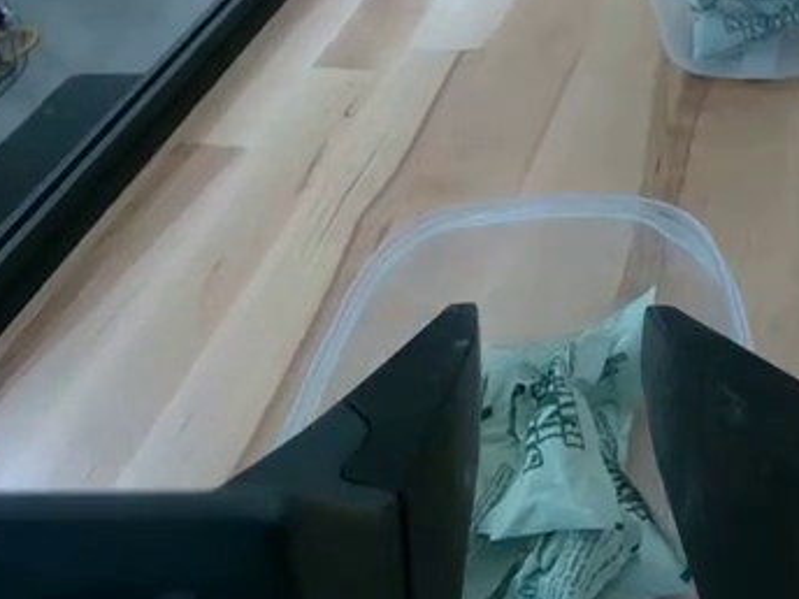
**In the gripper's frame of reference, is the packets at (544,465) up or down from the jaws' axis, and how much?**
Down by 0.046 m.

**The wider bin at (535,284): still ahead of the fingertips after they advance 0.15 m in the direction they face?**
No.

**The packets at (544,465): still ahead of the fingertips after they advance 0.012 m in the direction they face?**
Yes.

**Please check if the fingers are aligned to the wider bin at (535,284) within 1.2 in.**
No.

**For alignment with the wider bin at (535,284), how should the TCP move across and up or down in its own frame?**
Right by 0.002 m; down by 0.047 m.

